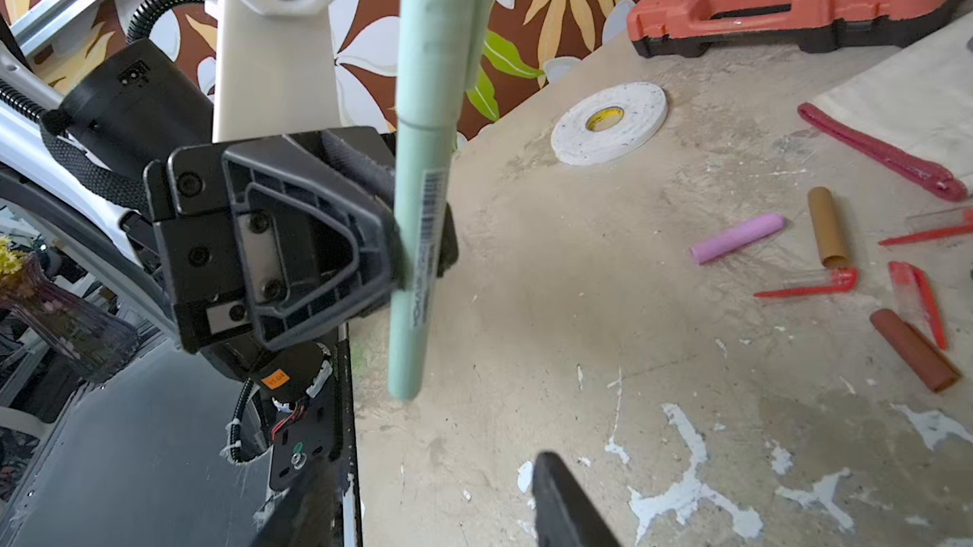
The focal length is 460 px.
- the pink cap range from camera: 12.2 inches
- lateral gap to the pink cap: Right 9.1 inches
